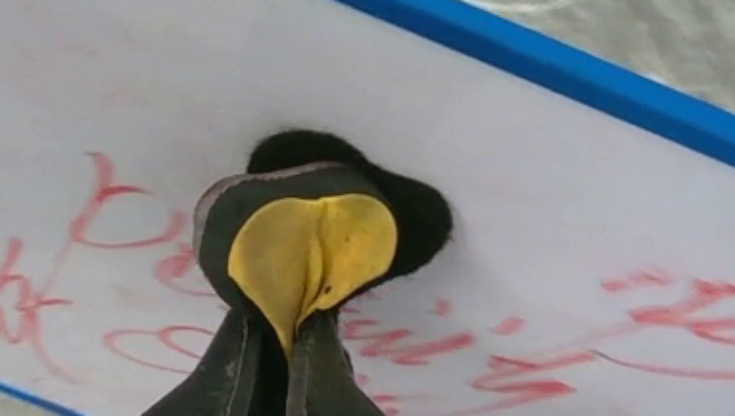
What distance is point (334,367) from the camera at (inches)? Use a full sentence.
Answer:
The estimated depth of point (334,367) from the camera is 4.4 in.
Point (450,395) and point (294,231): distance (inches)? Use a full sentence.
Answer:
Measured in 3D, the distance from point (450,395) to point (294,231) is 3.6 in.
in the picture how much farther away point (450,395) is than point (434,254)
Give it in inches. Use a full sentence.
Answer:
Along the optical axis, point (450,395) is offset behind point (434,254) by 1.7 in.
